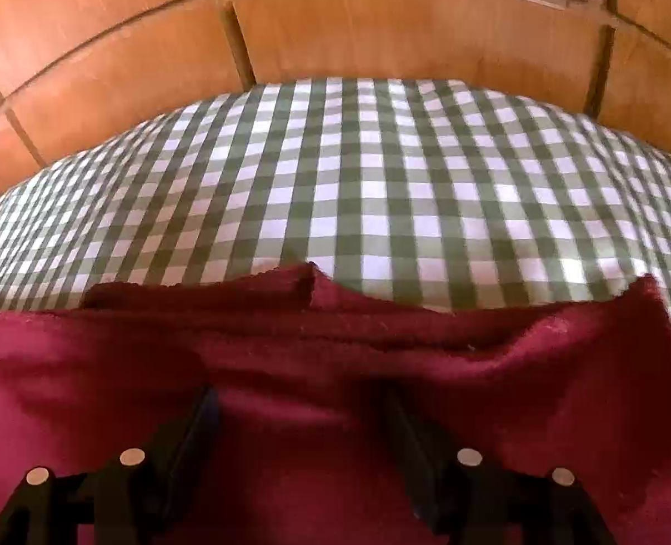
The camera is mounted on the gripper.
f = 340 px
Input: How far back from the lens is the surface at <526, 259>?
A) 29 cm
B) 49 cm
C) 18 cm
Output: C
Input: The surface at <349, 418> or the surface at <520, 104>, farther from camera?
A) the surface at <520, 104>
B) the surface at <349, 418>
Output: A
Input: camera to the surface at <498, 151> distance pls
A) 54 cm
B) 35 cm
C) 23 cm
D) 82 cm
Output: C
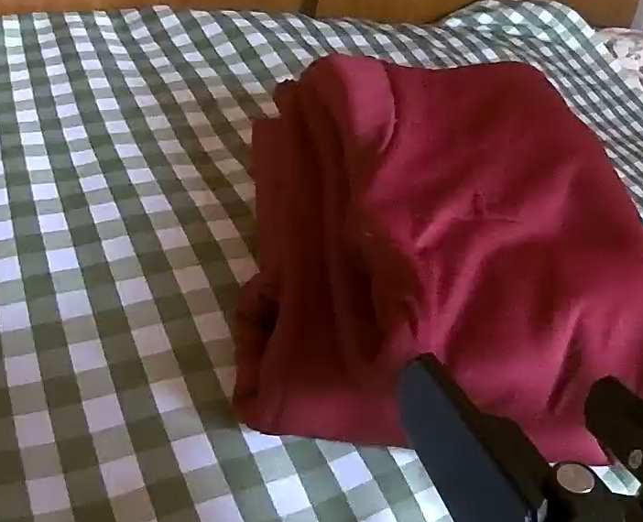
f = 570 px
Input: How far back from the lens is the surface at <18, 146>?
A) 31 cm
B) 44 cm
Output: A
Input: The surface at <481, 53> or the surface at <168, 266>, farther from camera?
A) the surface at <481, 53>
B) the surface at <168, 266>
Output: A
Input: camera to the surface at <194, 226> distance pls
A) 29 cm
B) 45 cm
Output: A
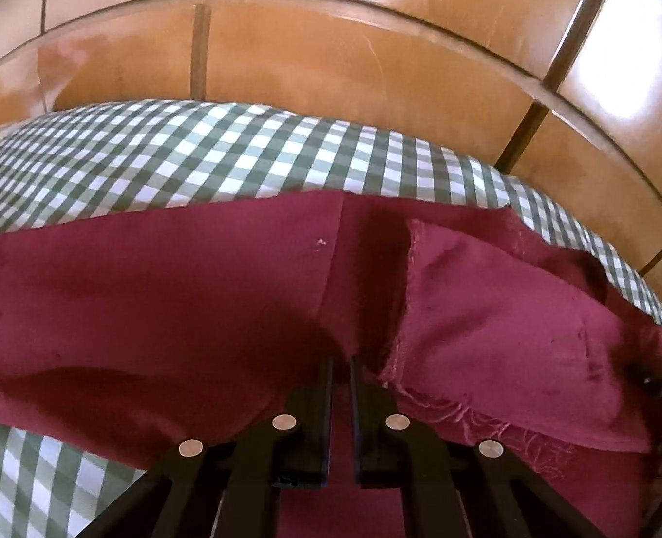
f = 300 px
Input: How far back from the lens is the surface at <579, 243>?
A) 54 cm
B) 27 cm
Output: B
Input: The surface at <282, 62> or the surface at <361, 306>, farther from camera?
A) the surface at <361, 306>
B) the surface at <282, 62>
Output: B
Input: camera to the surface at <550, 391> distance pls
A) 105 cm
B) 53 cm
C) 13 cm
D) 26 cm
Output: C
